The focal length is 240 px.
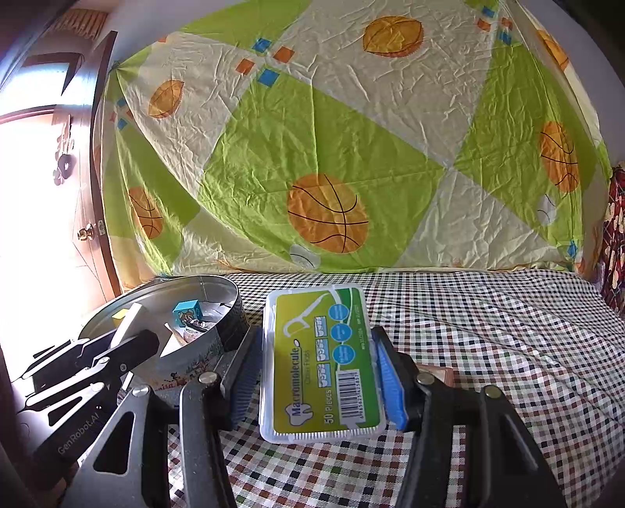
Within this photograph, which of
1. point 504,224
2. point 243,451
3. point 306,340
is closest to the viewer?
point 306,340

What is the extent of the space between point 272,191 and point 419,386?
1.461ft

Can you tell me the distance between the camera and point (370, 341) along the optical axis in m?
0.101

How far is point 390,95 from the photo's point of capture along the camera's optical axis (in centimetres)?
33.7

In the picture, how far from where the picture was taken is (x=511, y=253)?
0.371 meters

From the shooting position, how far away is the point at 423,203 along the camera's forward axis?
39.7 cm

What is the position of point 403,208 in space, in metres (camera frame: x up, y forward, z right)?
(0.111, 0.410, 0.161)

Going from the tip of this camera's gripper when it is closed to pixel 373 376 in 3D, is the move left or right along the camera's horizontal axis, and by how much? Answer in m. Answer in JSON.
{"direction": "right", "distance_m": 0.023}

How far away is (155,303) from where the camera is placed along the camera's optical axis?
0.374m

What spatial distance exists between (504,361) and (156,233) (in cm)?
77.4

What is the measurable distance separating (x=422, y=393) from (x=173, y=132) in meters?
0.660

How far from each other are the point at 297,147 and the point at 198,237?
1.090 feet

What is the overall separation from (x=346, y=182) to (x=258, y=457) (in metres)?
0.424

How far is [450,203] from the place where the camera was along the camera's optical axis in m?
0.382

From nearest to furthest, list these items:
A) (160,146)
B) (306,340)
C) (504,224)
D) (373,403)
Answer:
(373,403), (306,340), (504,224), (160,146)

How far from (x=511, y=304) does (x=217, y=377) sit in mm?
402

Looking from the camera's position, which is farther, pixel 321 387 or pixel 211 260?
pixel 211 260

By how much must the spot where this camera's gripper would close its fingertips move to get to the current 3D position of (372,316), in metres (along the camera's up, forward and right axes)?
(-0.032, 0.204, 0.080)

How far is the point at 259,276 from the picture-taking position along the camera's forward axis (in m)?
0.545

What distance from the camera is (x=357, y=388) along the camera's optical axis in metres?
0.087

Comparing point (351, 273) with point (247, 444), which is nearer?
point (247, 444)

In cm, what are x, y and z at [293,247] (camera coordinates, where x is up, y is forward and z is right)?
(4.5, 50.4, -4.6)

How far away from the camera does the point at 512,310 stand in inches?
10.59

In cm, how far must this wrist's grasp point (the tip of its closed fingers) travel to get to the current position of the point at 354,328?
3.1

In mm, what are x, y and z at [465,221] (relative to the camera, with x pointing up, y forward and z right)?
(90, 386, 285)

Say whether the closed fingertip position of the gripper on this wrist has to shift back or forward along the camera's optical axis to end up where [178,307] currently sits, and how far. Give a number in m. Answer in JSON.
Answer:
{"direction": "forward", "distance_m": 0.210}

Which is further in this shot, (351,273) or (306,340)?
(351,273)
